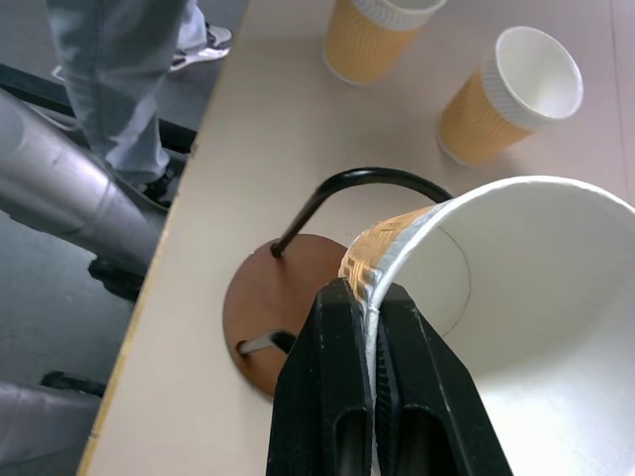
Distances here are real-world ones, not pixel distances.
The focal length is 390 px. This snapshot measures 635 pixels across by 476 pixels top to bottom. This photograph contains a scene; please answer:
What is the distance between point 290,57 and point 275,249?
0.169m

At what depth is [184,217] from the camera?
0.847 feet

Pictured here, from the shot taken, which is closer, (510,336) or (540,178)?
(540,178)

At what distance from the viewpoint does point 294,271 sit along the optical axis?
0.865 ft

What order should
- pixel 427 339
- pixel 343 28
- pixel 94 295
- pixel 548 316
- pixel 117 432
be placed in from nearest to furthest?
pixel 427 339 → pixel 548 316 → pixel 117 432 → pixel 343 28 → pixel 94 295

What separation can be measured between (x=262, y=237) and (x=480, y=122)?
0.593 ft

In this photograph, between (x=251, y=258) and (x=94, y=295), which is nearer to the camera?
(x=251, y=258)

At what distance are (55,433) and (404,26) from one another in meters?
0.532

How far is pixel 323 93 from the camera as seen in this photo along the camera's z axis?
319 mm

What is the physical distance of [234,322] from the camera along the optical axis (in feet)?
0.803

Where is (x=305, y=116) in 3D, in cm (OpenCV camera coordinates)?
(-0.7, -9.6, 30.8)

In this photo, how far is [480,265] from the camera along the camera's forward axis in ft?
0.463

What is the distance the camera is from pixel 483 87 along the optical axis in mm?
274

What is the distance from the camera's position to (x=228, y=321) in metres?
0.244

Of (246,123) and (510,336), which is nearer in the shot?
(510,336)

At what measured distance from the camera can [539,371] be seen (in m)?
0.124

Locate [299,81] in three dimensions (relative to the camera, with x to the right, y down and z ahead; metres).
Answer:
(-0.012, -0.127, 0.316)

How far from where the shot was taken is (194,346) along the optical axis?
237 millimetres

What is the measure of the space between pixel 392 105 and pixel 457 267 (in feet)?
0.745

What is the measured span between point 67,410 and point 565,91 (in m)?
0.581

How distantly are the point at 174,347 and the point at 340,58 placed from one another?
0.805 ft

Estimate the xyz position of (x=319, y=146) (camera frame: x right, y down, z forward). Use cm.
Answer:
(0.5, -7.2, 30.4)

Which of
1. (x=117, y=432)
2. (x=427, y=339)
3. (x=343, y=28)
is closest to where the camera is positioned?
(x=427, y=339)
